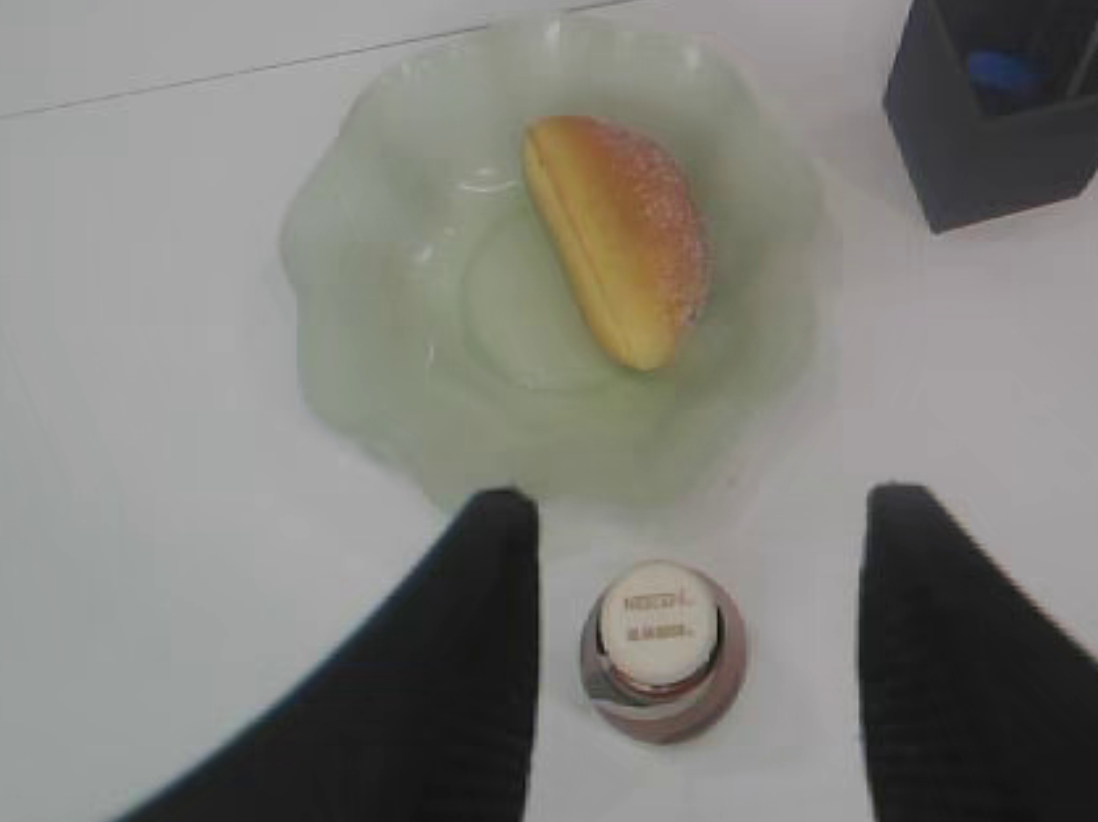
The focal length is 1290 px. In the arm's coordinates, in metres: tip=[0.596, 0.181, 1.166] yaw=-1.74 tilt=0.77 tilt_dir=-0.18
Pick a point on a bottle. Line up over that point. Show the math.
Bottle: at (663, 647)
Going straight down, the gripper lands at: (678, 731)
Error right in the picture ≈ -0.005 m
Error up in the picture ≈ 0.018 m
Picture right, in the arm's axes = (cos(yaw), sin(yaw)) = (cos(-1.74), sin(-1.74)) = (-0.168, -0.986)
Picture up, in the arm's axes = (-sin(yaw), cos(yaw)) = (0.986, -0.168)
Move = error right · picture right + error up · picture up = -0.005 · (-0.168, -0.986) + 0.018 · (0.986, -0.168) = (0.019, 0.002) m
Target = tip + move = (0.596, 0.181) + (0.019, 0.002) = (0.615, 0.183) m
Distance to move = √(0.019² + 0.002²) = 0.019 m
Lined up before moving (within 0.02 m)? 0.019 < 0.02, so yes
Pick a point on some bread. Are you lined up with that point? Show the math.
Bread: at (615, 240)
Going straight down, the gripper lands at: (678, 731)
Error right in the picture ≈ -0.026 m
Error up in the picture ≈ 0.180 m
Picture right, in the arm's axes = (cos(yaw), sin(yaw)) = (cos(-1.74), sin(-1.74)) = (-0.168, -0.986)
Picture up, in the arm's axes = (-sin(yaw), cos(yaw)) = (0.986, -0.168)
Move = error right · picture right + error up · picture up = -0.026 · (-0.168, -0.986) + 0.180 · (0.986, -0.168) = (0.182, -0.005) m
Target = tip + move = (0.596, 0.181) + (0.182, -0.005) = (0.778, 0.176) m
Distance to move = √(0.182² + (-0.005)²) = 0.182 m
Lined up (within 0.02 m)? 0.182 ≥ 0.02, so no
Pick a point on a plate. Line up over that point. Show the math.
Plate: at (374, 287)
Going straight down, the gripper lands at: (678, 731)
Error right in the picture ≈ -0.127 m
Error up in the picture ≈ 0.172 m
Picture right, in the arm's axes = (cos(yaw), sin(yaw)) = (cos(-1.74), sin(-1.74)) = (-0.168, -0.986)
Picture up, in the arm's axes = (-sin(yaw), cos(yaw)) = (0.986, -0.168)
Move = error right · picture right + error up · picture up = -0.127 · (-0.168, -0.986) + 0.172 · (0.986, -0.168) = (0.191, 0.096) m
Target = tip + move = (0.596, 0.181) + (0.191, 0.096) = (0.787, 0.277) m
Distance to move = √(0.191² + 0.096²) = 0.214 m
Lined up before moving (within 0.02 m)? 0.214 ≥ 0.02, so no
